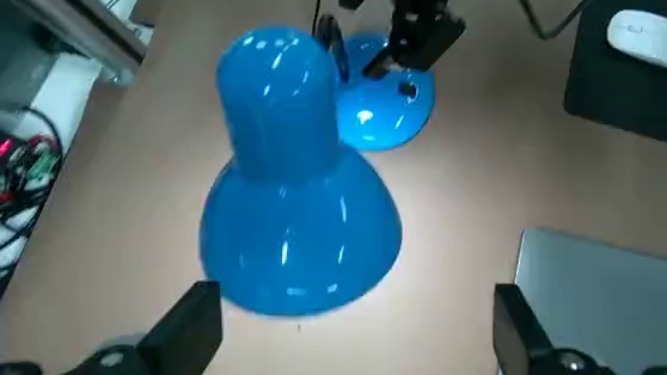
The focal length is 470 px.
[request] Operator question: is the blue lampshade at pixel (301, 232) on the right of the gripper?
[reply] No
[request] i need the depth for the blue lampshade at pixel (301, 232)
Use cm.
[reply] 21.5 centimetres
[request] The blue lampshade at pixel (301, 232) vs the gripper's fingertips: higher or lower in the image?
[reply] Higher
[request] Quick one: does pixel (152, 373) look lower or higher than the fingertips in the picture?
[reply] Lower
